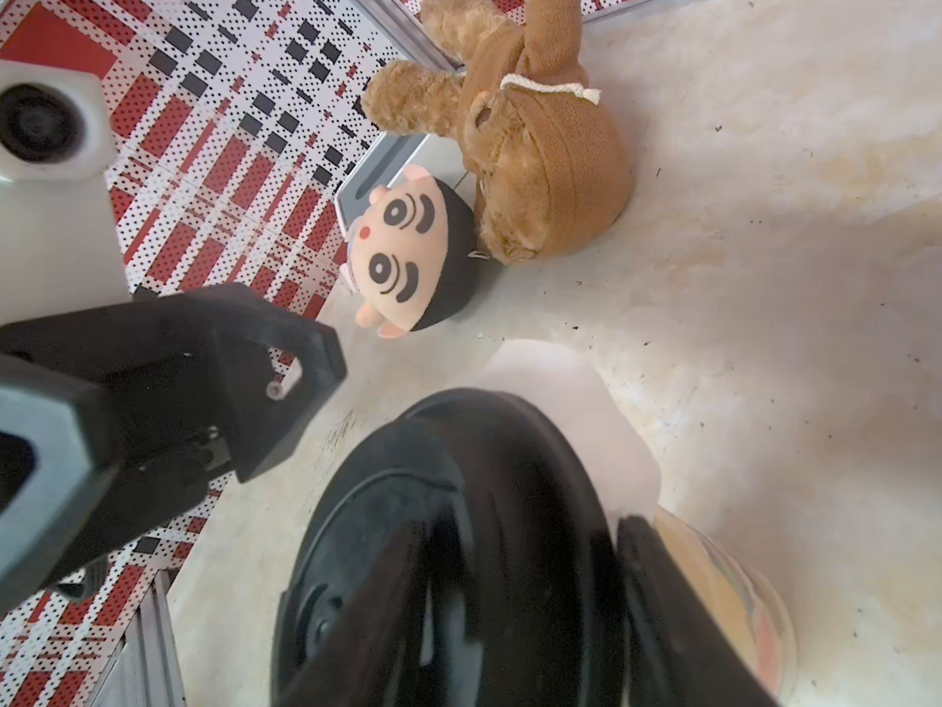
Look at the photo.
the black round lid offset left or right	0.6 centimetres to the right
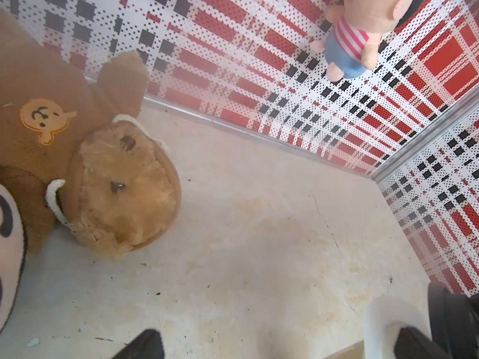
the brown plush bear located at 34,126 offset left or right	20.6 centimetres to the left
